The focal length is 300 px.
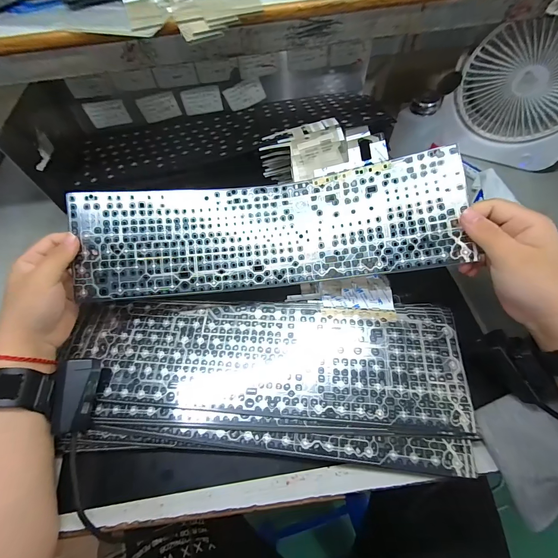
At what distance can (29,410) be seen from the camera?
0.915ft

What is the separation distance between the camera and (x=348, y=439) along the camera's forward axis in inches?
11.40

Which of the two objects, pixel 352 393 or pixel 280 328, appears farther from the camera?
pixel 280 328

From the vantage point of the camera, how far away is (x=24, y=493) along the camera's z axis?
0.260 m

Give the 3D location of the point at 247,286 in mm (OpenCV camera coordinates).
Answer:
(-36, 9, 336)

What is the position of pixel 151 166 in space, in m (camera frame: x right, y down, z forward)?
(-0.184, -0.162, 0.426)

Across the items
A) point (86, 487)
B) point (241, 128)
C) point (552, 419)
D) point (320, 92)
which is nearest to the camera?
point (552, 419)

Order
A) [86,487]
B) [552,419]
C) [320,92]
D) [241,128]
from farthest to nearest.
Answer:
[320,92]
[241,128]
[86,487]
[552,419]

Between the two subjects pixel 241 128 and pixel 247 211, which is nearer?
pixel 247 211

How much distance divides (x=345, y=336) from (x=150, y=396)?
22.3 cm

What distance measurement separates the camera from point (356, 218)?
0.325 metres

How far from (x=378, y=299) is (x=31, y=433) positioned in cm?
37.9

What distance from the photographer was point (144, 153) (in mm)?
455

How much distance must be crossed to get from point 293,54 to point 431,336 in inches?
17.79

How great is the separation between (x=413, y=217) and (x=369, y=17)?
193 millimetres

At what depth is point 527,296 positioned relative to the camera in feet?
0.837

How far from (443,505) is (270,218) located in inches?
22.83

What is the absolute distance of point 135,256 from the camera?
33.7cm

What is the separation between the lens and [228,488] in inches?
11.44

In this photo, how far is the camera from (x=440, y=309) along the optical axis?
345 millimetres

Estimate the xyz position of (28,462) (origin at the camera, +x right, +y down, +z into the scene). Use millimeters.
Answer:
(-228, 167, 268)

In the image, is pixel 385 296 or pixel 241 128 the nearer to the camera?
pixel 385 296

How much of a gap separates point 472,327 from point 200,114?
515 mm
